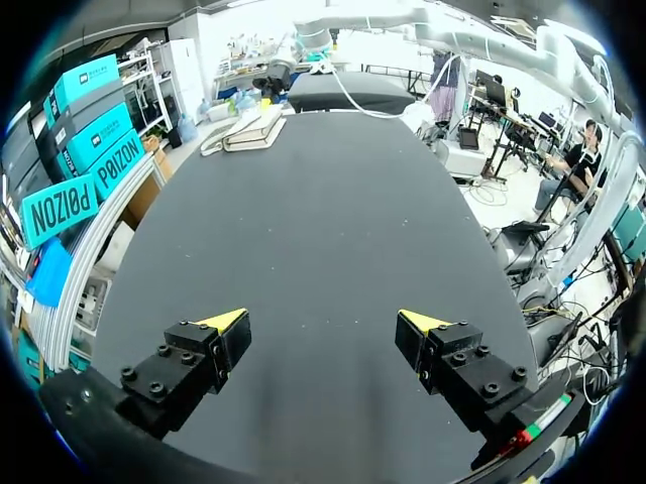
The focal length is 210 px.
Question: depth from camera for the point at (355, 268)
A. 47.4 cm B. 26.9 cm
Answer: B

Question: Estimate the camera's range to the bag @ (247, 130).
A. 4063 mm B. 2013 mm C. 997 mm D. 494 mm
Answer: D

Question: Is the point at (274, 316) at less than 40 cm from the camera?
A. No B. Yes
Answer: B

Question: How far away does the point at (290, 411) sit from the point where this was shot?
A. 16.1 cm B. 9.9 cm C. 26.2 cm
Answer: A

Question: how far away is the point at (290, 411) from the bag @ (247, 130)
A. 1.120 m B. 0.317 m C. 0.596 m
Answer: C

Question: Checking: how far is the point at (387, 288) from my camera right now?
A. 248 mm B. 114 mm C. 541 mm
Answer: A

